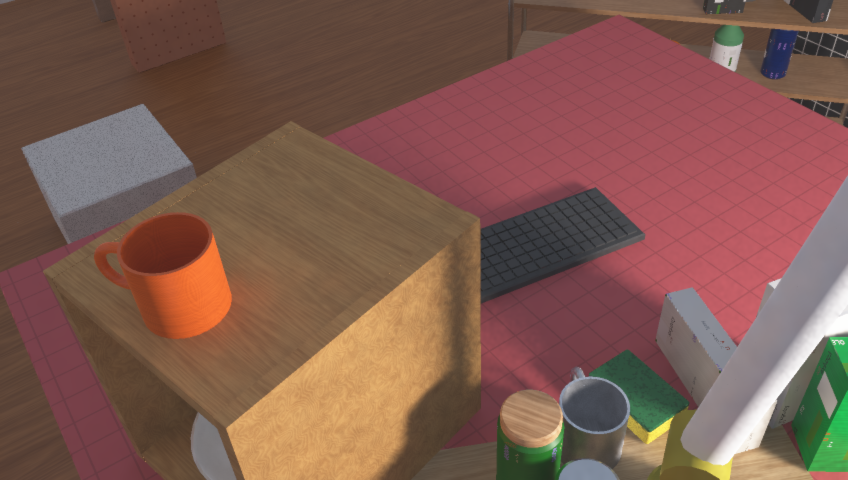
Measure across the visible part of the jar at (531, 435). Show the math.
True span ≈ 6.7 cm
Opposite edges: (497, 435), (563, 435)
Span in pixels = 563 − 497 = 66 px
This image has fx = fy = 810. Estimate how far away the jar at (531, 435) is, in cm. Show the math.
Distance = focal length × true span ÷ span in pixels = 810 × 6.7 ÷ 66 = 82.2 cm
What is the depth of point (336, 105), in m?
2.703
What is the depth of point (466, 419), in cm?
98.7
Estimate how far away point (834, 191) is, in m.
1.279
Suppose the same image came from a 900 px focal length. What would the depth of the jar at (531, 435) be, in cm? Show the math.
Distance = focal length × true span ÷ span in pixels = 900 × 6.7 ÷ 66 = 91.4 cm
